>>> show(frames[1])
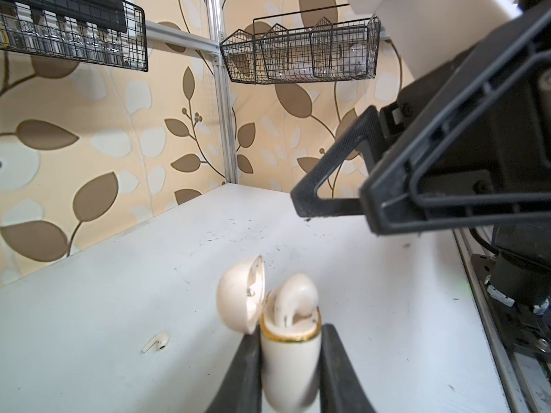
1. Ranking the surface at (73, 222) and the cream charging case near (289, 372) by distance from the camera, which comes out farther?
surface at (73, 222)
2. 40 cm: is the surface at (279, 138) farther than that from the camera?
Yes.
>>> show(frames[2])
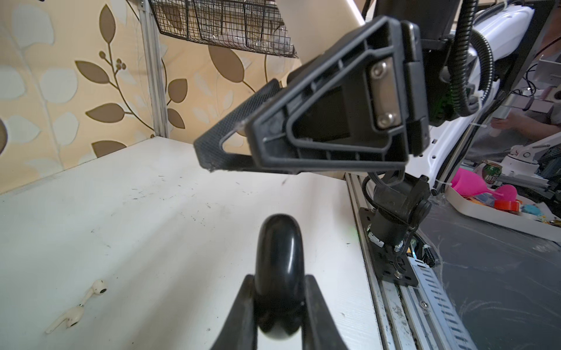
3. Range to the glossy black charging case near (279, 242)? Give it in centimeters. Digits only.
8.6
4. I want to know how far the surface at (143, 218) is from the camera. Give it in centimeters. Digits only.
37.7
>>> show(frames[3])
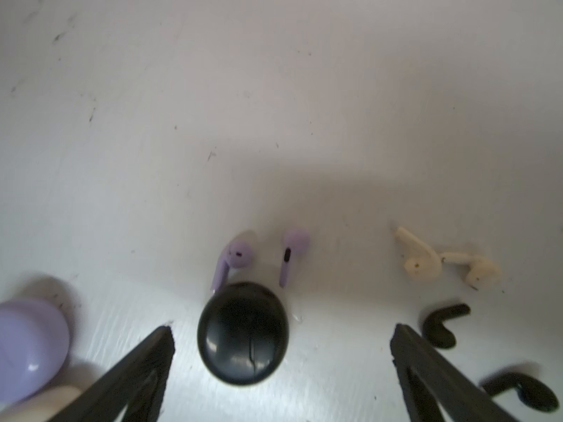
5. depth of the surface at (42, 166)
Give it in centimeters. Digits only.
14.9
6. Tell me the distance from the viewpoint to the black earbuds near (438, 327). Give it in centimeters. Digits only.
13.3
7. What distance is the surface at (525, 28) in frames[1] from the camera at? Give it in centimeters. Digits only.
6.1
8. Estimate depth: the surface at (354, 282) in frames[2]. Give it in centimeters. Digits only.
32.9
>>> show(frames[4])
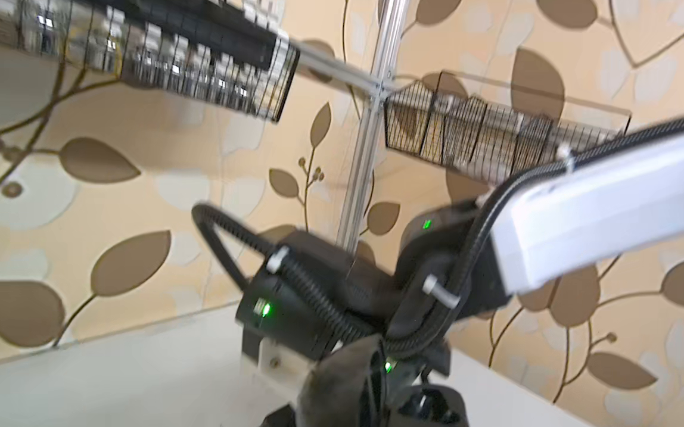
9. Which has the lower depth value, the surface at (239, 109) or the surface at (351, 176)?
surface at (239, 109)
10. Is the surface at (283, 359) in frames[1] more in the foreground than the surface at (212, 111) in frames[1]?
Yes.
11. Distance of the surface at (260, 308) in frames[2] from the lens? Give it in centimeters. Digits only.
7.5
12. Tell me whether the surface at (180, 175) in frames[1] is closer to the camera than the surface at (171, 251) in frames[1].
No.
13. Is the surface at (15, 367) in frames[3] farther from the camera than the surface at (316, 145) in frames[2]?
Yes.
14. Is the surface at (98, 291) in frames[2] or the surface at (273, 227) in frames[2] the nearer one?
surface at (273, 227) in frames[2]
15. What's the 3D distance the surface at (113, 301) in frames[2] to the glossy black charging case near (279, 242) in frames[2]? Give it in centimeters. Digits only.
29.7
